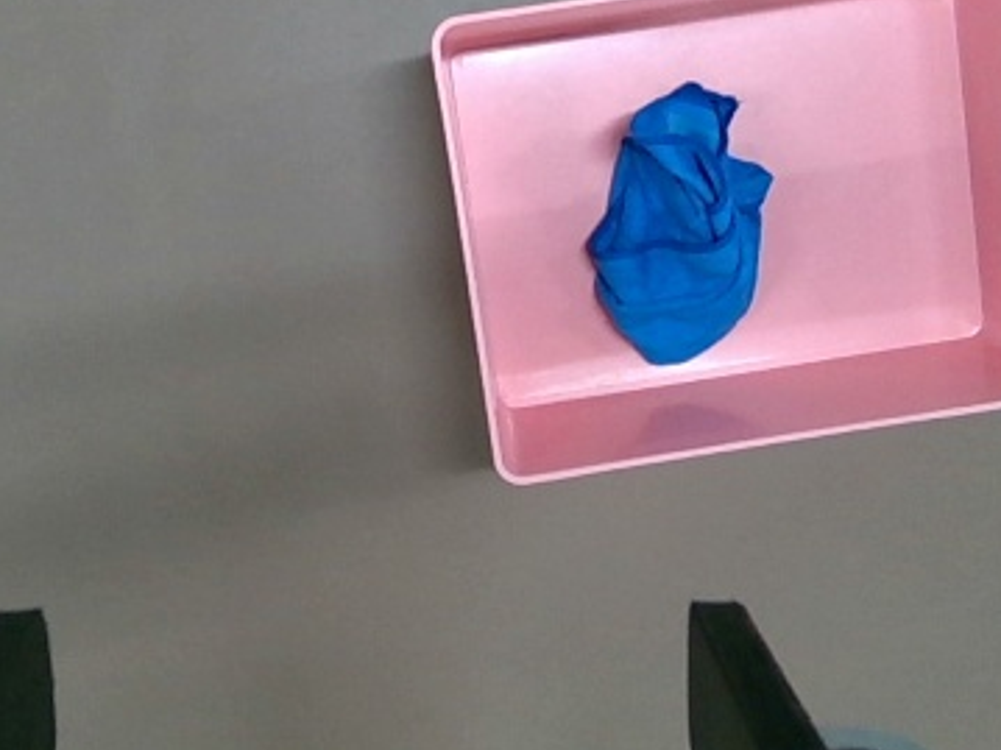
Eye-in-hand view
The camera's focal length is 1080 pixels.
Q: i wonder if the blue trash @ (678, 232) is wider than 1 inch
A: yes
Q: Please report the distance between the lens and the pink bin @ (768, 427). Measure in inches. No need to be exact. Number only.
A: 23
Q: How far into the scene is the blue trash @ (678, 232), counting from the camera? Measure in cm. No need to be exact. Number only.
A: 62
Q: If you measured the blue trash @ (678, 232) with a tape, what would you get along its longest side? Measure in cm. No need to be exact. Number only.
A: 16
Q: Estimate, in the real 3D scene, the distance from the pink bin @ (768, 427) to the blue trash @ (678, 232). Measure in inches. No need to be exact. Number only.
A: 5
